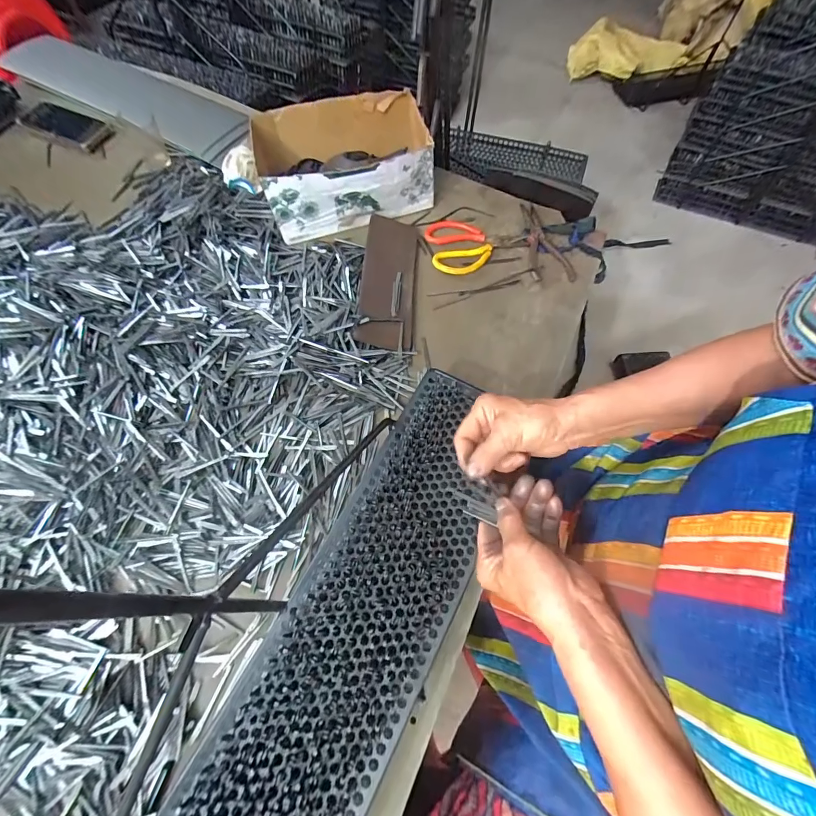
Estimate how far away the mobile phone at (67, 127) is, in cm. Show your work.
Edge pixels: (25, 113), (107, 142)
Physical size parallel to the image plane ~ 18.2 cm
Size in pixels = sqrt((107 - 25)**2 + (142 - 113)**2) = 87 px
Focal length ~ 390 px
Distance from the camera = focal length * physical size / size in pixels = 390 * 18.2 / 87 = 81.6 cm
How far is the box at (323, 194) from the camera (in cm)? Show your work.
Edge pixels: (262, 183), (433, 141)
Physical size parallel to the image plane ~ 31.1 cm
Size in pixels = sqrt((433 - 262)**2 + (183 - 141)**2) = 176 px
Distance from the camera = focal length * physical size / size in pixels = 390 * 31.1 / 176 = 68.9 cm
